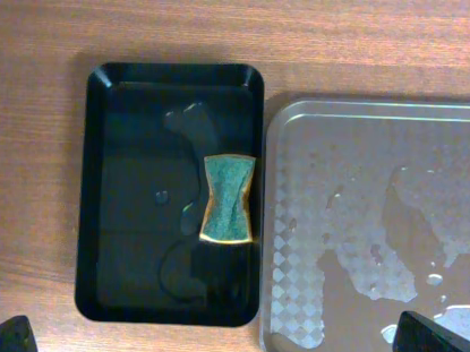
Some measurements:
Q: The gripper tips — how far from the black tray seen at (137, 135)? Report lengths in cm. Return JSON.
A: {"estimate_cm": 35.8}
